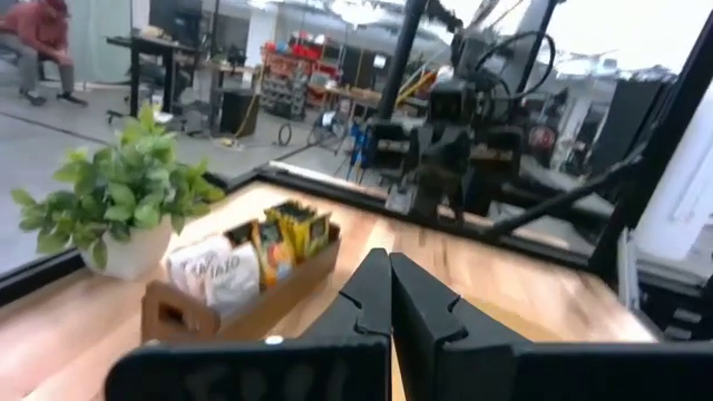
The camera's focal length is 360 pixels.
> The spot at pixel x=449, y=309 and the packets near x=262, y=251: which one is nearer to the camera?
Closer: the spot at pixel x=449, y=309
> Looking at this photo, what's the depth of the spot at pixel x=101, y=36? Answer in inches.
151.8 inches.
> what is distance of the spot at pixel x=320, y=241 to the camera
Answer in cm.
The camera is 48.6 centimeters from the spot at pixel x=320, y=241.
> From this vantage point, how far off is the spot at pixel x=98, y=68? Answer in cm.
It's 393.4 centimeters away.
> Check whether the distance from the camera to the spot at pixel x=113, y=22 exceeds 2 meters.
yes
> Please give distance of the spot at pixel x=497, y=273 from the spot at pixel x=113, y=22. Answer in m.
roughly 4.790 meters
